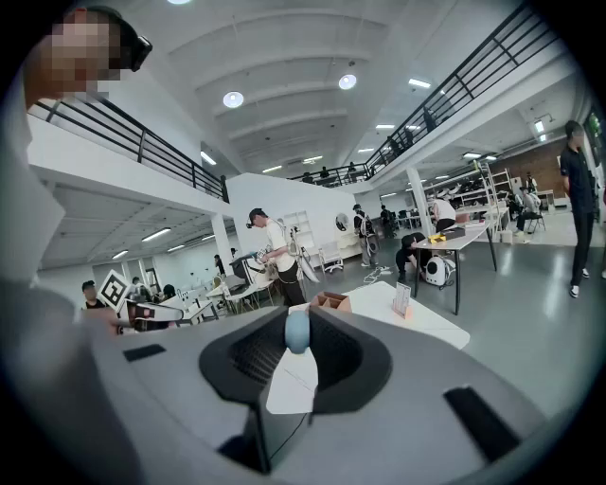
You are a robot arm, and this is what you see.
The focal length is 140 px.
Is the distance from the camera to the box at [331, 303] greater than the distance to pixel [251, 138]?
No.

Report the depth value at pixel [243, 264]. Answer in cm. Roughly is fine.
I'd say 317 centimetres.

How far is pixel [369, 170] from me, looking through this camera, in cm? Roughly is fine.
608 centimetres or so.

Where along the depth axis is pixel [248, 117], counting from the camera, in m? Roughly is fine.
It's 4.30 metres away.

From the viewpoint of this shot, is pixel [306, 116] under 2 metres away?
No.

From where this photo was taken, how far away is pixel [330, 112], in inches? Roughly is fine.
Somewhere near 193 inches.

